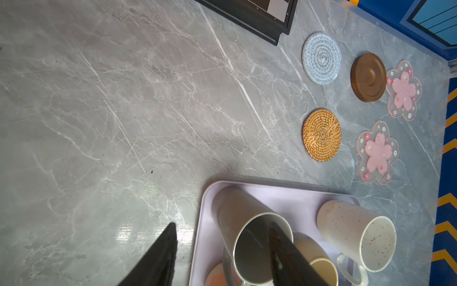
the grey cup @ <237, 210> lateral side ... right
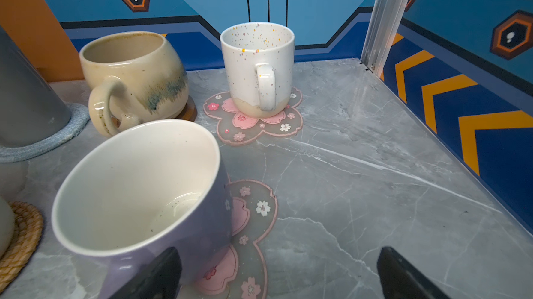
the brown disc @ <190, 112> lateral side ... left
